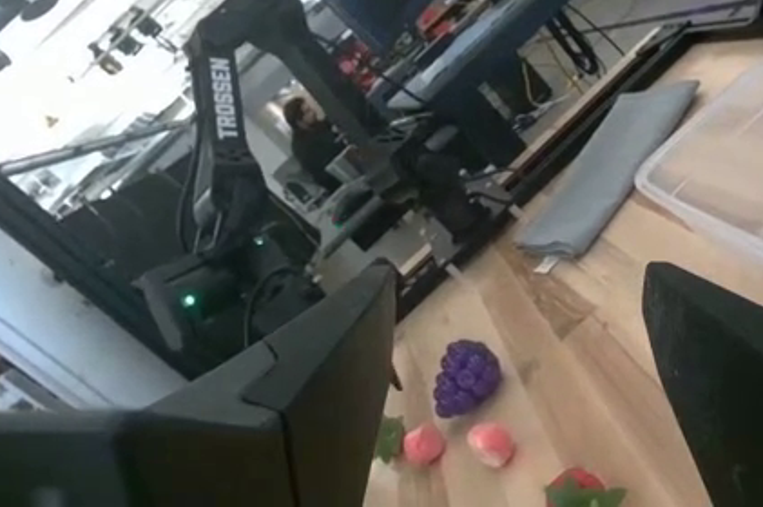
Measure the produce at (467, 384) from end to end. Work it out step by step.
Actual size: about 5.7 cm
Edge pixels: (467, 341), (467, 413)
Apparent size = 413 - 341 = 72 px
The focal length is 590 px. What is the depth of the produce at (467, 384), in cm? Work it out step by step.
Depth = focal length * actual size / apparent size = 590 * 5.7 / 72 = 46.7 cm
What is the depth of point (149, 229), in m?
4.127
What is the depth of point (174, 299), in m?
0.508
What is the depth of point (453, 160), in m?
0.738
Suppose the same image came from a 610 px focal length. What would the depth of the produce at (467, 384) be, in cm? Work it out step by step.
Depth = focal length * actual size / apparent size = 610 * 5.7 / 72 = 48.3 cm
